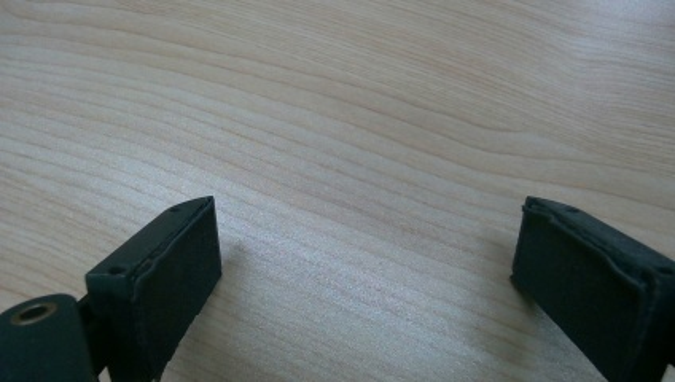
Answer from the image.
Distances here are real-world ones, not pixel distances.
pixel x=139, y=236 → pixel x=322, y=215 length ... 56 millimetres
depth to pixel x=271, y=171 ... 116 millimetres
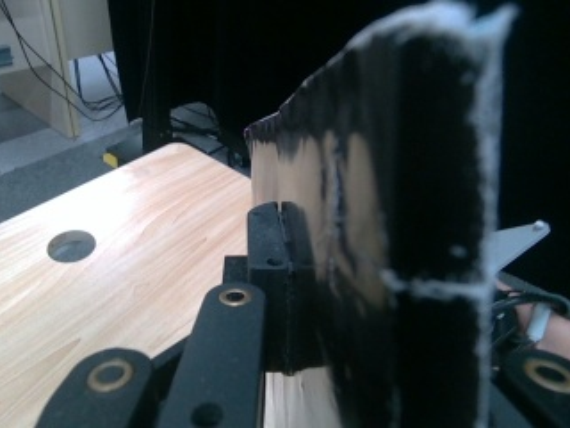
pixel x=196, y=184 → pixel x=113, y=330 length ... 243 millimetres
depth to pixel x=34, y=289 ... 356 millimetres
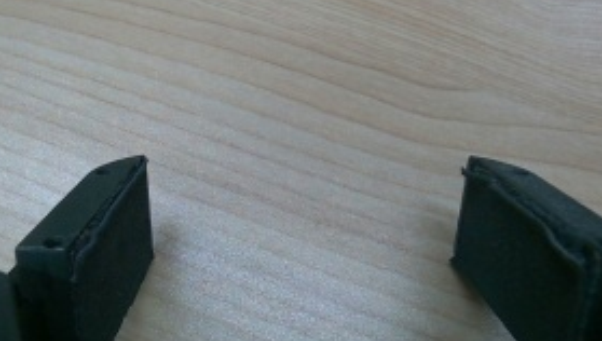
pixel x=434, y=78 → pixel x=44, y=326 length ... 111 millimetres
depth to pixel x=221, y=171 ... 115 millimetres
